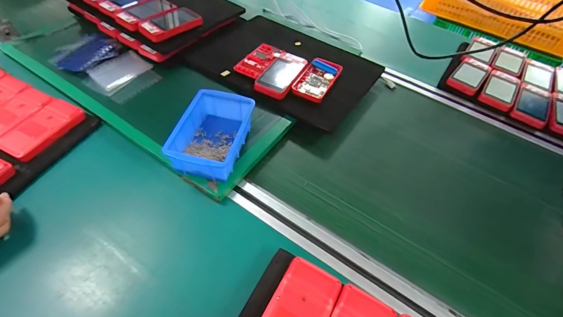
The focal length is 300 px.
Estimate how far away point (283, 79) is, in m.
0.589
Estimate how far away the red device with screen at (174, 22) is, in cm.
61.6
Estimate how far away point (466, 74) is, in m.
0.668
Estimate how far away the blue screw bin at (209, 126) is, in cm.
47.6
